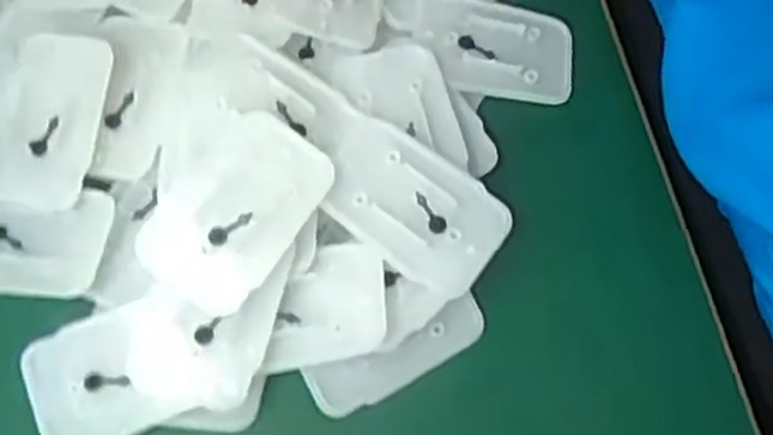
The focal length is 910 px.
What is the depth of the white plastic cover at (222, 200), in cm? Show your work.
Edge pixels: (292, 129), (171, 291)
Physical span ~ 7.3 cm
Span in pixels = sqrt((292 - 171)**2 + (291 - 129)**2) = 202 px
Depth = focal length * physical span / span in pixels = 910 * 7.3 / 202 = 32.9 cm
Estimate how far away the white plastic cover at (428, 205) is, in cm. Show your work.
Edge pixels: (331, 155), (493, 258)
Physical span ~ 7.1 cm
Span in pixels = sqrt((493 - 331)**2 + (258 - 155)**2) = 192 px
Depth = focal length * physical span / span in pixels = 910 * 7.1 / 192 = 33.7 cm
